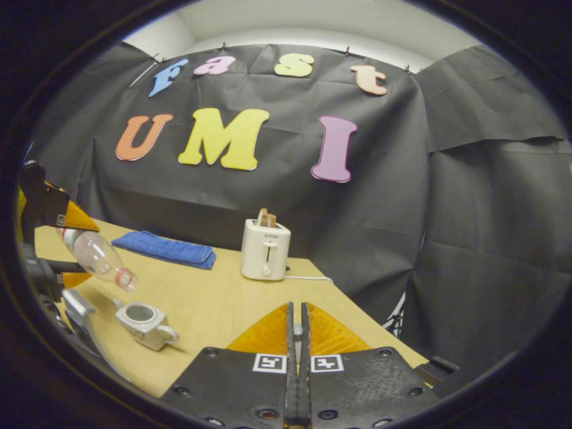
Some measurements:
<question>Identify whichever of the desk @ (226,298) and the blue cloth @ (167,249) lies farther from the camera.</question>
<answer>the blue cloth</answer>
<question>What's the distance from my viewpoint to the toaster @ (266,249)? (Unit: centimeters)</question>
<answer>52.6 cm</answer>
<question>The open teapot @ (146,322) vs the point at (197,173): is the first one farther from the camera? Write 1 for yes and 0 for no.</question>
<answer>0</answer>
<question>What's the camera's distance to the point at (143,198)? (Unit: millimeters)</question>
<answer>692 mm</answer>
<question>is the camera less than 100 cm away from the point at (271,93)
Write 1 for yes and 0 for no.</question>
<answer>1</answer>
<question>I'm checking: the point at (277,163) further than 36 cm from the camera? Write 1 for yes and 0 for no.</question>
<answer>1</answer>
